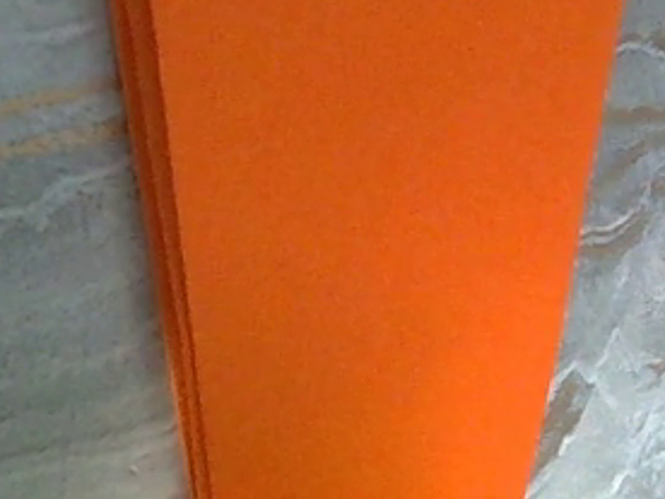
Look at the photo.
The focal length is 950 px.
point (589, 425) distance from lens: 10.3 cm
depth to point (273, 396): 7.5 cm
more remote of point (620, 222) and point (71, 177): point (620, 222)
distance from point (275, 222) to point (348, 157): 0.8 cm
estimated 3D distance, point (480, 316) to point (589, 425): 2.6 cm
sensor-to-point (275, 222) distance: 7.3 cm
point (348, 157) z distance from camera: 7.6 cm
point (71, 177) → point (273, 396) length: 2.2 cm
